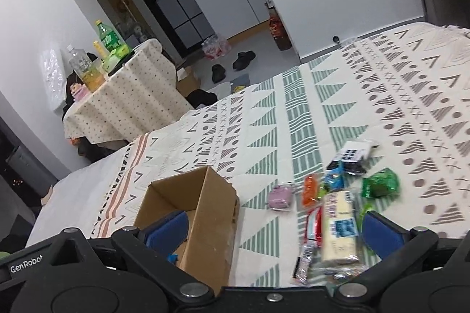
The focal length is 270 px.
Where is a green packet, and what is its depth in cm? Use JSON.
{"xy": [381, 183], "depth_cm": 34.6}
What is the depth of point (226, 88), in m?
2.031
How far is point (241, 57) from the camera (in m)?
2.157
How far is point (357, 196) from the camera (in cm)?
38.3
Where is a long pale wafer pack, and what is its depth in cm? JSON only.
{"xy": [339, 227], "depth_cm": 32.3}
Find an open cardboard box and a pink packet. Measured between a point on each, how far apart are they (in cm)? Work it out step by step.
Open cardboard box: at (214, 209), depth ≈ 39.4 cm
Pink packet: at (281, 198), depth ≈ 42.0 cm
Difference across the image ≈ 10.2 cm
Depth difference = 42.0 − 39.4 = 2.6 cm
Straight-line distance = √(difference across the image² + depth difference²) = √(10.2² + 2.6²) = 10.5 cm
